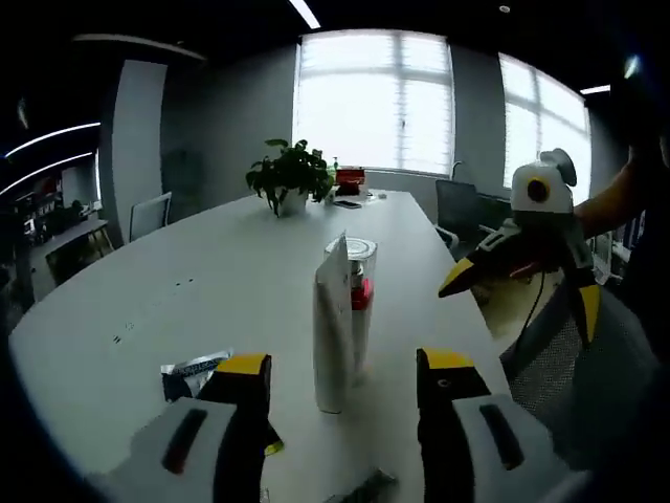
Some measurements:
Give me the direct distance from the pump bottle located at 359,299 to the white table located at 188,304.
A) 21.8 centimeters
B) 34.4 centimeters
B
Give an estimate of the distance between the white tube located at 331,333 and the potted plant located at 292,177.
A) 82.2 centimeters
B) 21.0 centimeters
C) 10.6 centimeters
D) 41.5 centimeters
A
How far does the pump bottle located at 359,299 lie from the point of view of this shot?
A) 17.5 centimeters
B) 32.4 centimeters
A
